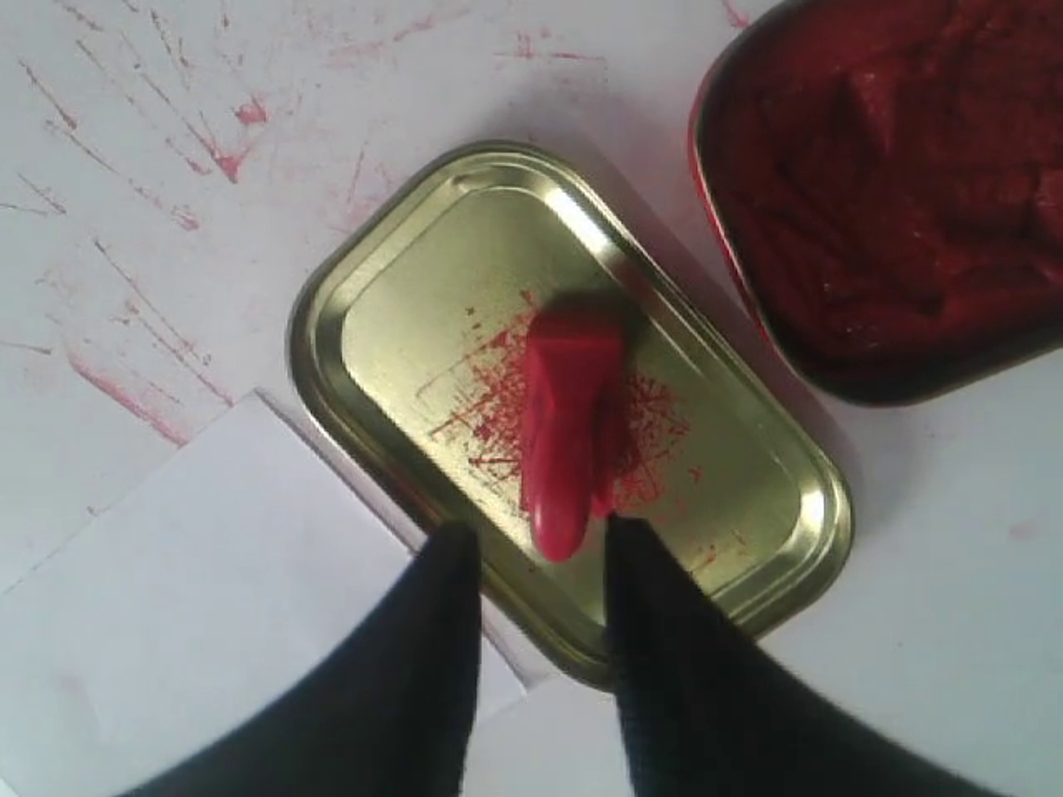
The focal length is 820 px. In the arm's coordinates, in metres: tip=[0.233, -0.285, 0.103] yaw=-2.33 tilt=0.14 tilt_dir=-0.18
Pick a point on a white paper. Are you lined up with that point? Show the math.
White paper: at (183, 613)
Going straight down, the gripper lands at: (551, 485)
Error right in the picture: about -0.103 m
Error up in the picture: about -0.062 m
Picture right, in the arm's axes = (cos(yaw), sin(yaw)) = (cos(-2.33), sin(-2.33)) = (-0.688, -0.725)
Picture up, in the arm's axes = (-sin(yaw), cos(yaw)) = (0.725, -0.688)
Move = error right * picture right + error up * picture up = -0.103 * (-0.688, -0.725) + (-0.062) * (0.725, -0.688) = (0.026, 0.117) m
New position = tip + move = (0.233, -0.285) + (0.026, 0.117) = (0.259, -0.168) m
Distance to move = sqrt(0.026^2 + 0.117^2) = 0.120 m
Lined up (within 0.02 m)? 0.120 >= 0.02, so no
